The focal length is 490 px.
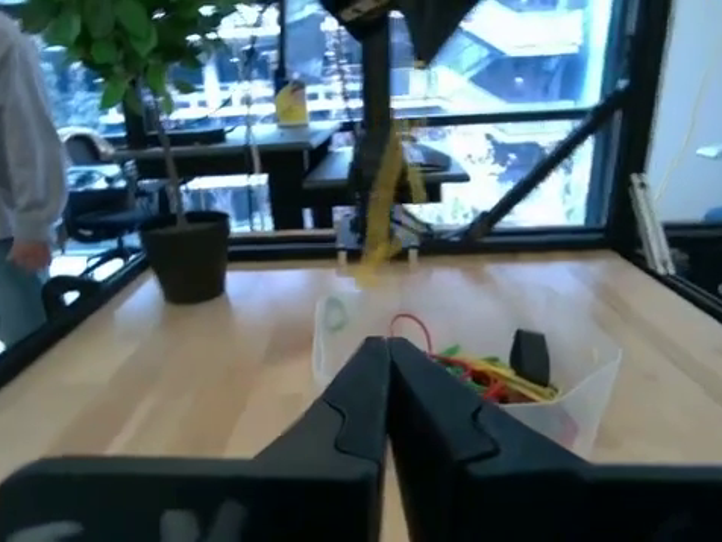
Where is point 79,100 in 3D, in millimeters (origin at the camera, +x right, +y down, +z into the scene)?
(-1671, -1009, 2816)

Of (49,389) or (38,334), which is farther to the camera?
(38,334)

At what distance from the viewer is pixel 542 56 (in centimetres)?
269.0

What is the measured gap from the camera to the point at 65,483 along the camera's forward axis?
0.112 feet

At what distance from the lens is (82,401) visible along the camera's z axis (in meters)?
0.415

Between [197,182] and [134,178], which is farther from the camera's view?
[197,182]

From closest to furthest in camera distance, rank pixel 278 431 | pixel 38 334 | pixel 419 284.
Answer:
pixel 278 431 → pixel 38 334 → pixel 419 284

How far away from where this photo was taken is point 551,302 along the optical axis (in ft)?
1.904

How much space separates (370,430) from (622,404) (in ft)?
1.300

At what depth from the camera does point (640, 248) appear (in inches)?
28.63

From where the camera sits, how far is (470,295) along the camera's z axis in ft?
1.995

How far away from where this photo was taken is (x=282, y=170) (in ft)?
3.857

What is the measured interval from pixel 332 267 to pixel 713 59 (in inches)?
98.18

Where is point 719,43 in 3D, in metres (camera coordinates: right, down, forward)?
(1.614, -1.027, 2.303)

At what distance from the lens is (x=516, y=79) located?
271.8 cm

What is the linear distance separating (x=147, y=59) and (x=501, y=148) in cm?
247.2

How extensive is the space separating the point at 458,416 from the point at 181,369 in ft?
1.443
